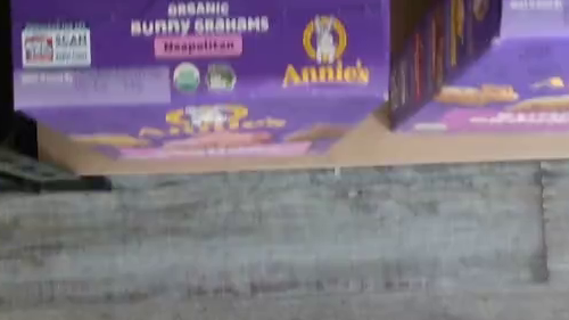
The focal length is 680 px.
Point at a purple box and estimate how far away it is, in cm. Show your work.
Position in the image: (164, 68)
Opposite edges: (15, 70), (389, 64)
Span in pixels = √((389 − 15)² + (70 − 64)²) = 374 px
True span ≈ 13.4 cm
Distance = focal length × true span / span in pixels = 680 × 13.4 / 374 = 24.4 cm
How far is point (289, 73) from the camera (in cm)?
24.6
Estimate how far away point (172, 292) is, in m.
0.518
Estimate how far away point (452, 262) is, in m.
0.509
